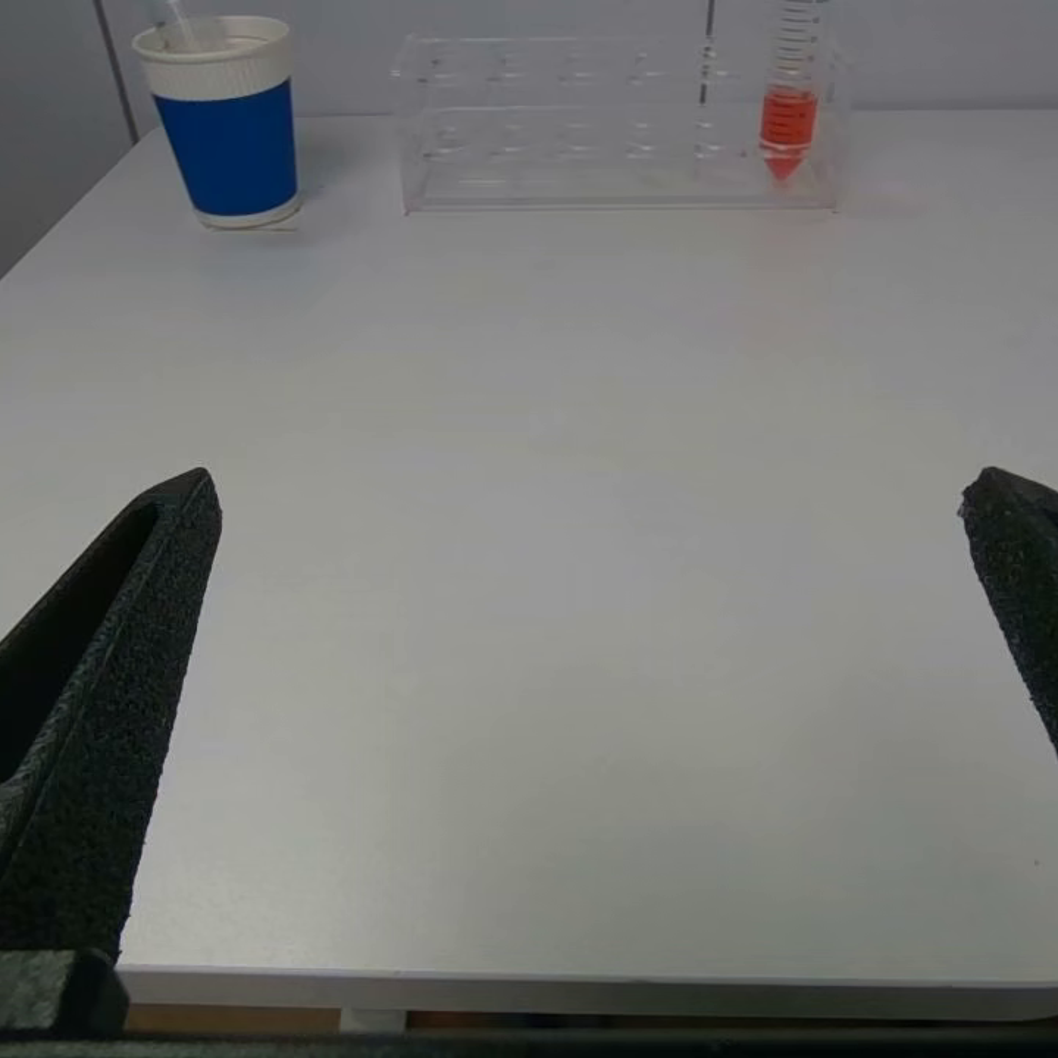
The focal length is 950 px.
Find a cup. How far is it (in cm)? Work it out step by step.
Position in the image: (225, 122)
Edges: (163, 125), (291, 118)
Apparent size = sqrt((291 - 163)^2 + (125 - 118)^2) = 128 px
True size ≈ 6.5 cm
Depth = focal length * true size / apparent size = 950 * 6.5 / 128 = 48.2 cm
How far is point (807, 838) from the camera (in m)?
0.232
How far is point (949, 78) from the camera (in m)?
0.648
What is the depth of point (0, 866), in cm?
6.9
